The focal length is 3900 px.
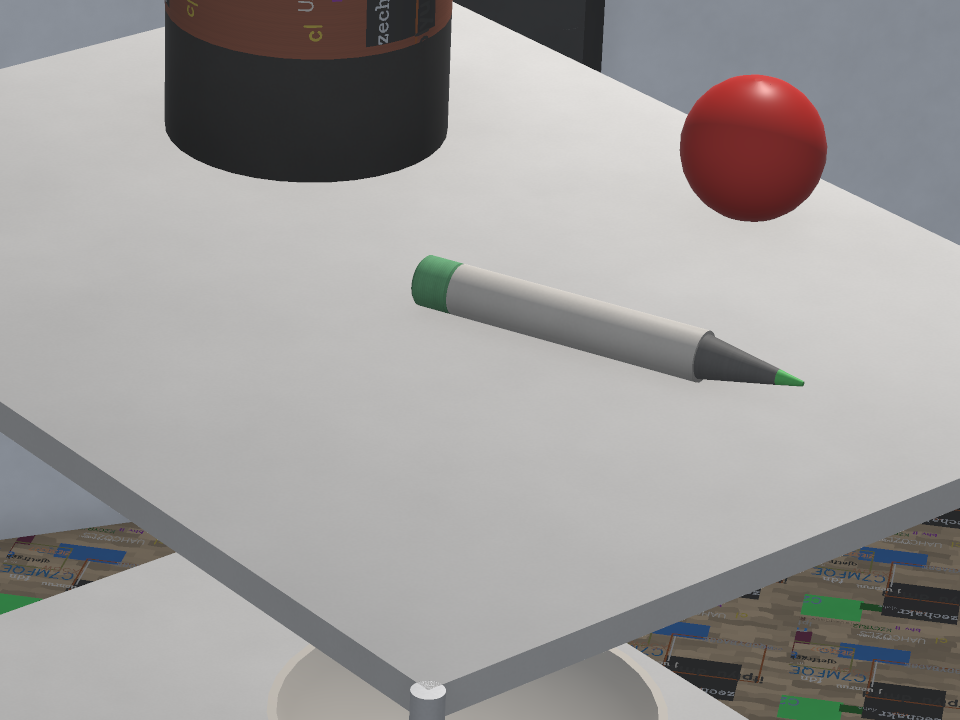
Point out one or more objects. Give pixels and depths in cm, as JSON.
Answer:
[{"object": "ball", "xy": [753, 148], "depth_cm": 113.3}]

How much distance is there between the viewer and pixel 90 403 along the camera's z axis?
3.411 ft

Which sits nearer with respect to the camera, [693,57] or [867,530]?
[867,530]

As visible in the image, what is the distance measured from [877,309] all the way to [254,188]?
194 millimetres

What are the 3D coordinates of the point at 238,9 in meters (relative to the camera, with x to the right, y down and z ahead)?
(-0.071, -0.104, 1.153)

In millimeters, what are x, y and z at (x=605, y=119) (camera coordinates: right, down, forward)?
(39, -76, 1225)

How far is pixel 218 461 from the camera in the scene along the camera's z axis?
3.324 ft

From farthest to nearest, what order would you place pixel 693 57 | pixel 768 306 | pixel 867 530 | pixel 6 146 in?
pixel 693 57 → pixel 6 146 → pixel 768 306 → pixel 867 530

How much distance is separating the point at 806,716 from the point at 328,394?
8.669 feet

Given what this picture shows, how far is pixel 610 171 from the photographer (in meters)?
1.189

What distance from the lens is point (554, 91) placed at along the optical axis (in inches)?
48.99

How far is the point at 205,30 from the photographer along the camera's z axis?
1.164 meters

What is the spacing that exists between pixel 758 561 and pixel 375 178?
24.8 cm

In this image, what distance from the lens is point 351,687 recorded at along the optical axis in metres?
1.256

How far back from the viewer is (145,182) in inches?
46.03

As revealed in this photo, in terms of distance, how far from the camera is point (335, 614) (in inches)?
37.22

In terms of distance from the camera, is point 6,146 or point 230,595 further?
point 230,595

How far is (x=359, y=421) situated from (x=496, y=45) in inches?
10.70
